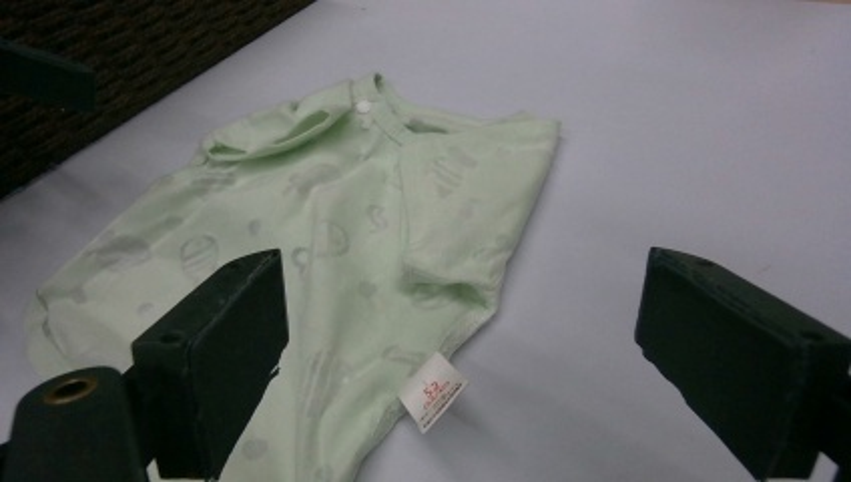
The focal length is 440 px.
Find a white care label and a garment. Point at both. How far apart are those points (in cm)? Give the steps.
White care label: at (430, 392), depth: about 14.8 cm
Garment: at (364, 181), depth: about 23.5 cm
Gap in the image plane: about 9.0 cm
Depth gap = 23.5 - 14.8 = 8.7 cm
Total distance = sqrt(gap in the image plane^2 + depth gap^2) = sqrt(9.0^2 + 8.7^2) = 12.5 cm
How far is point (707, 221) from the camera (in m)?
0.182
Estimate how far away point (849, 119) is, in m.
0.204
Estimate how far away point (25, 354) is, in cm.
19.9
